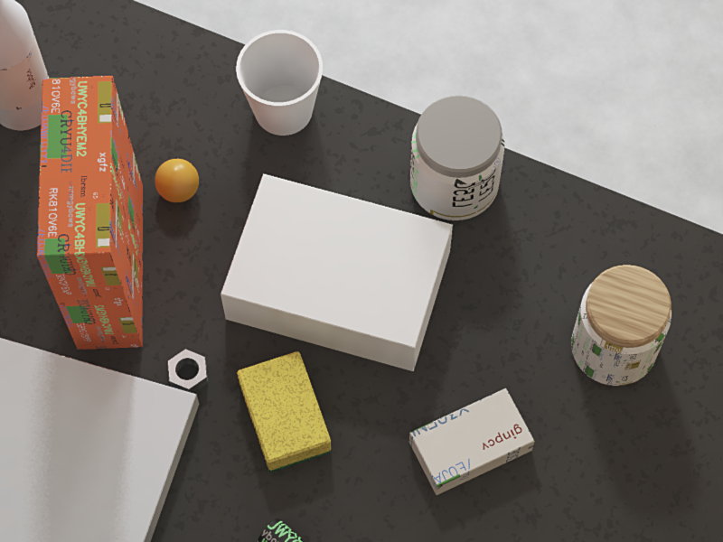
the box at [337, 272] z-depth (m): 1.55
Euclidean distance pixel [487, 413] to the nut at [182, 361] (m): 0.27
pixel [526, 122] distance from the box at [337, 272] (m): 0.94
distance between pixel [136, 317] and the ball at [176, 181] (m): 0.14
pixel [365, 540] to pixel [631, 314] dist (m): 0.29
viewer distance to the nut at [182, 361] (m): 1.57
